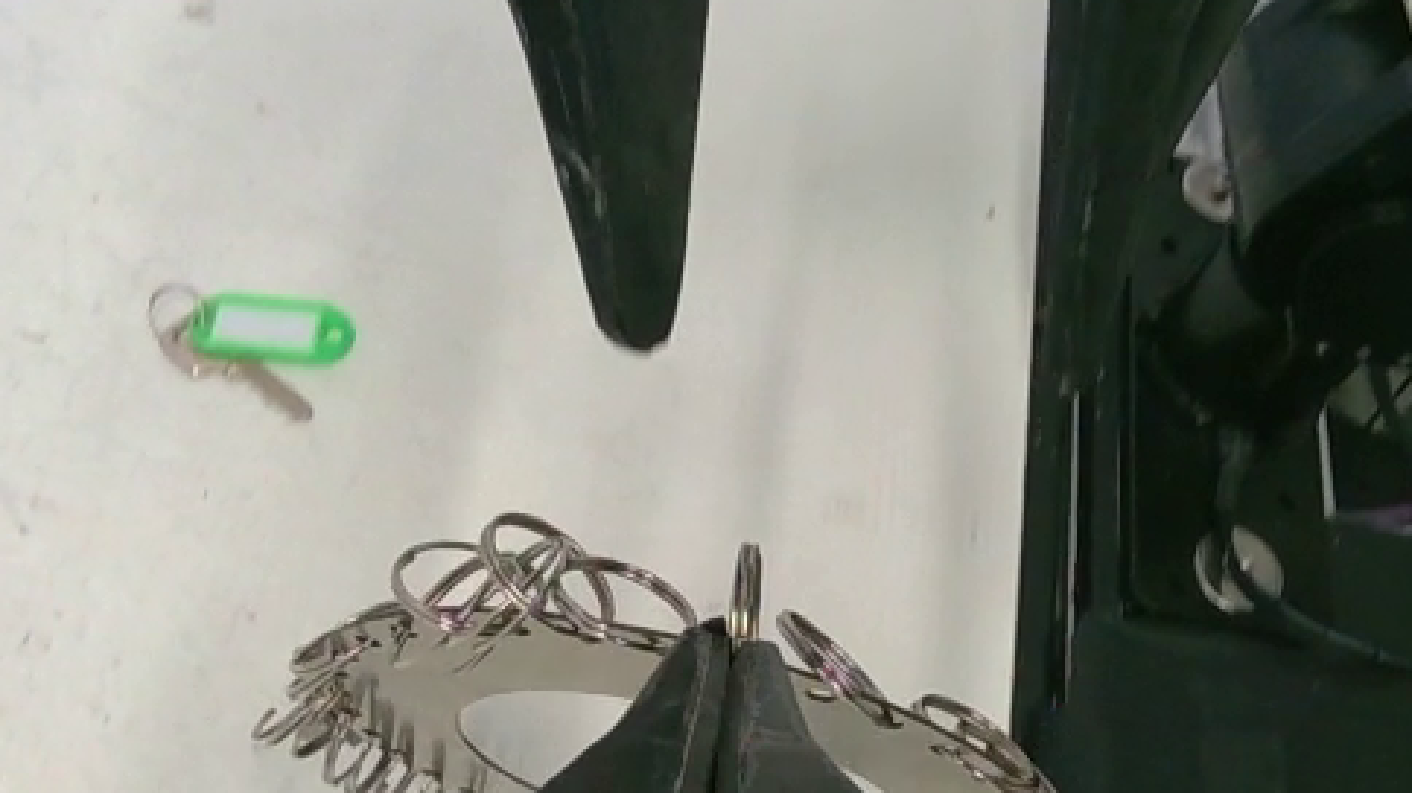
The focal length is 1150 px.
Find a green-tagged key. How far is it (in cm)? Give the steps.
Position in the image: (234, 325)
Endpoints: (191, 322), (354, 338)
Size in pixels = √((354 - 191)² + (338 - 322)²) = 164 px
Actual size ≈ 4.8 cm
Distance from the camera = focal length × actual size / size in pixels = 1150 × 4.8 / 164 = 33.7 cm
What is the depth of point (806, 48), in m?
0.452
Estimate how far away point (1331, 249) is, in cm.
29.0
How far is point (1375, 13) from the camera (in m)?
0.282
